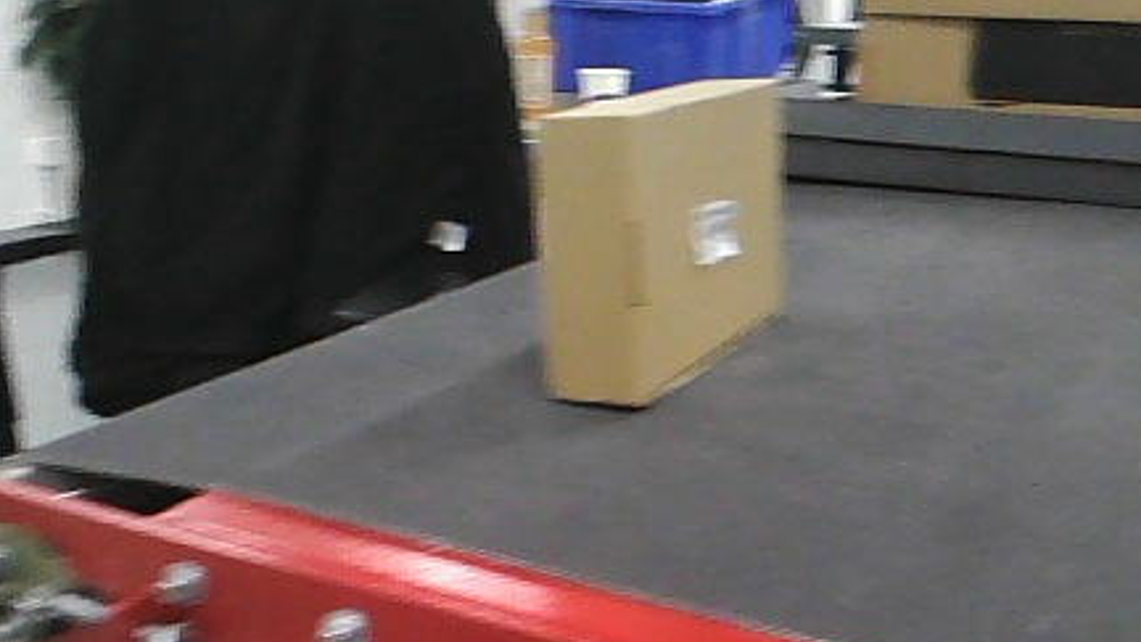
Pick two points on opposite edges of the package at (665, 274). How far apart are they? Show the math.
Physical size ≈ 16.1 cm
Opposite edges: (655, 91), (672, 389)
Size in pixels = √((672 − 655)² + (389 − 91)²) = 298 px
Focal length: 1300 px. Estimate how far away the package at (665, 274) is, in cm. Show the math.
Depth = focal length × physical size / size in pixels = 1300 × 16.1 / 298 = 70.2 cm
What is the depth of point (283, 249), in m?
1.148
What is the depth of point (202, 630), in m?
0.506
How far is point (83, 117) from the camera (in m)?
1.146
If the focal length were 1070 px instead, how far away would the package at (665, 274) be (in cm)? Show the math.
Depth = focal length × physical size / size in pixels = 1070 × 16.1 / 298 = 57.8 cm
